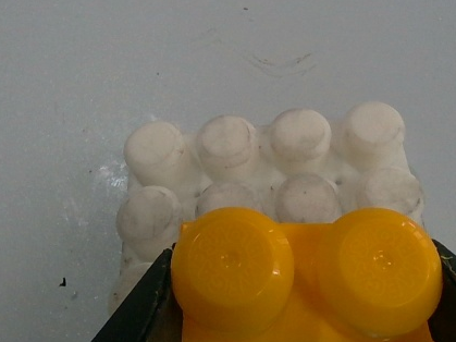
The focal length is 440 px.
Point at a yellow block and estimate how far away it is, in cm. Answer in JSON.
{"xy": [350, 284], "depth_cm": 8.7}
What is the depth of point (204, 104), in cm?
23.0
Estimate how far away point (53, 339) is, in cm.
17.5
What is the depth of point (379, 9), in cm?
25.7
